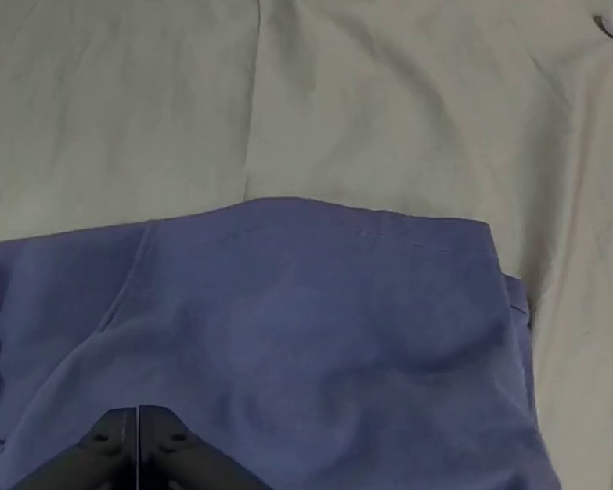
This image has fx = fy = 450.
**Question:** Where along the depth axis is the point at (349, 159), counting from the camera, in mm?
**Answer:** I'd estimate 250 millimetres.

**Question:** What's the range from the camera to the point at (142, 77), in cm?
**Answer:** That's 27.6 centimetres.

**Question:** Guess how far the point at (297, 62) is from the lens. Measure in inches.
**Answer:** Approximately 11.2 inches.

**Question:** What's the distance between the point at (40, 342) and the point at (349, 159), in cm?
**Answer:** About 18.6 centimetres.

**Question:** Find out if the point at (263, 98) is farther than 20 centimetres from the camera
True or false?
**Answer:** true

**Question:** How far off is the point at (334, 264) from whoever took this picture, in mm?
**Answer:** Around 192 millimetres.

